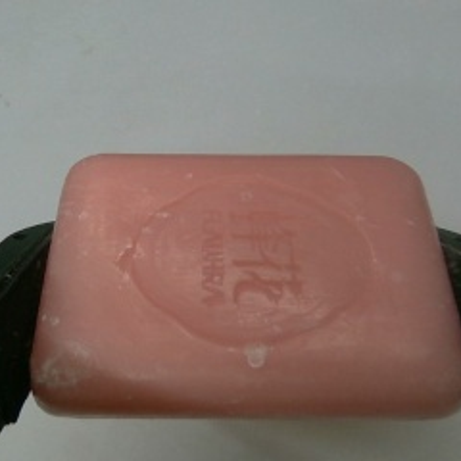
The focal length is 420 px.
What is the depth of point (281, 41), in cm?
27.0
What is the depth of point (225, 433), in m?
0.171
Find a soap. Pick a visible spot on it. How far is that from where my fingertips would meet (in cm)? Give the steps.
Where the fingertips would meet: pixel (232, 254), depth ~ 11.2 cm
Soap: pixel (248, 300), depth ~ 7.2 cm
Forward = object depth - fingertip depth = 7.2 - 11.2 = -4.0 cm
Right of the fingertips ~ 0.0 cm
Down from the fingertips ~ 0.6 cm
Straight-line distance = sqrt(forward**2 + right**2 + down**2) = sqrt((-4.0)**2 + 0.0**2 + 0.6**2) = 4.0 cm
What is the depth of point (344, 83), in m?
0.243
